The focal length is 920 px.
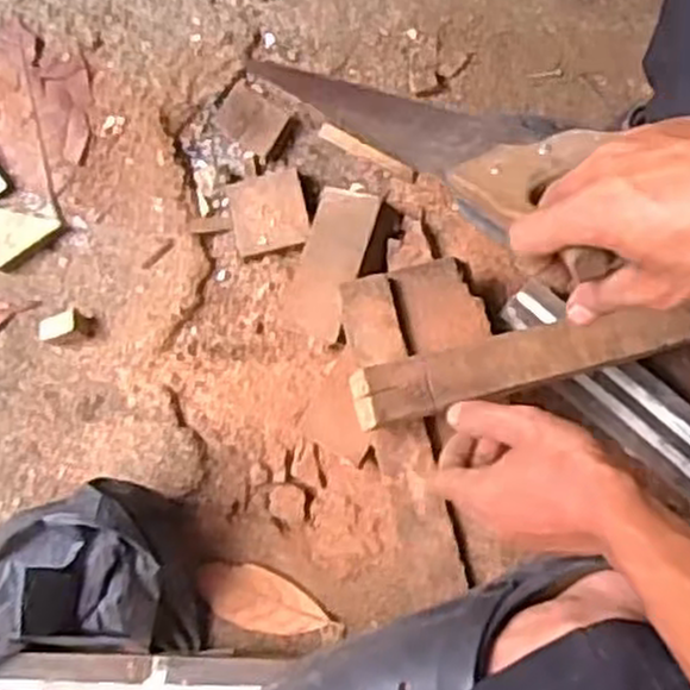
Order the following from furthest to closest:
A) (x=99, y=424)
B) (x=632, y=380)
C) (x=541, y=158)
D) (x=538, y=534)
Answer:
(x=99, y=424)
(x=632, y=380)
(x=538, y=534)
(x=541, y=158)

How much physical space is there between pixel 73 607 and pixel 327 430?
21.6 cm

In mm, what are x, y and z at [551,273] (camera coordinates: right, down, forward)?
(99, -34, 432)

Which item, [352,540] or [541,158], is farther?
[352,540]

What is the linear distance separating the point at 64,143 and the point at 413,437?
0.381 meters

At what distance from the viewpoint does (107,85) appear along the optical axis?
77.6 cm

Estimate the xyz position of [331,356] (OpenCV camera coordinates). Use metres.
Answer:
(-0.009, 0.008, 0.745)

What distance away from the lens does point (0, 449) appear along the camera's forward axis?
2.482 feet

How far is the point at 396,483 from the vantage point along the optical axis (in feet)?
2.077

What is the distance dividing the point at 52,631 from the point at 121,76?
16.76 inches

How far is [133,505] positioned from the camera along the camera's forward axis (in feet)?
2.241

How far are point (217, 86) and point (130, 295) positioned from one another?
18.6cm

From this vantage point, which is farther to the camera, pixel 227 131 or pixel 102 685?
pixel 227 131

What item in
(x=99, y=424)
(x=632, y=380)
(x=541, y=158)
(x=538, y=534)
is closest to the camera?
(x=541, y=158)

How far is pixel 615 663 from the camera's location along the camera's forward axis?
0.486 metres

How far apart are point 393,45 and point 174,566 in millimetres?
445

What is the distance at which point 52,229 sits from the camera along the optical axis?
0.752 m

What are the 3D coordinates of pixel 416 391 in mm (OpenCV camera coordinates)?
(46, 29, 578)

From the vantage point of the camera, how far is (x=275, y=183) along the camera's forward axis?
747 mm

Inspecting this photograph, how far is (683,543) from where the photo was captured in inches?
16.92

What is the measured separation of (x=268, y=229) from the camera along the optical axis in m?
0.747

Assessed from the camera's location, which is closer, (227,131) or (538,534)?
(538,534)

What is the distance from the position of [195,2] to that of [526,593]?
53.9cm
